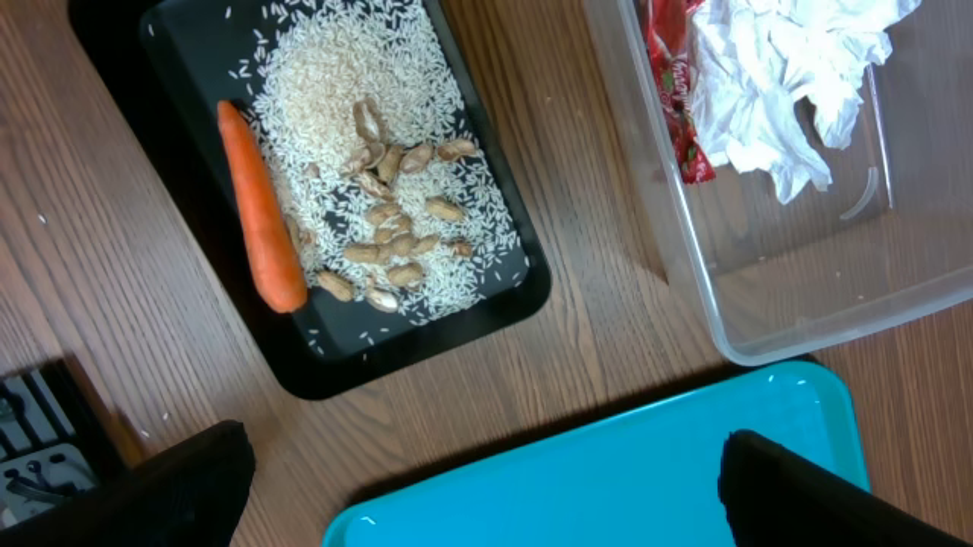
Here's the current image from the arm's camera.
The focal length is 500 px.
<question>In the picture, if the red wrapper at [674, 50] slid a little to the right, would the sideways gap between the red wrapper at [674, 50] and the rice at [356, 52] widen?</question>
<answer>yes</answer>
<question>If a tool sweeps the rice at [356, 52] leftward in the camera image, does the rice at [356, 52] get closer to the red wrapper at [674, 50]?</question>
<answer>no</answer>
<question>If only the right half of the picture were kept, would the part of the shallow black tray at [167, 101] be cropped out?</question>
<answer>yes</answer>
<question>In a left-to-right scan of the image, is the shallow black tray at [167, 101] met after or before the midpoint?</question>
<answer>before</answer>
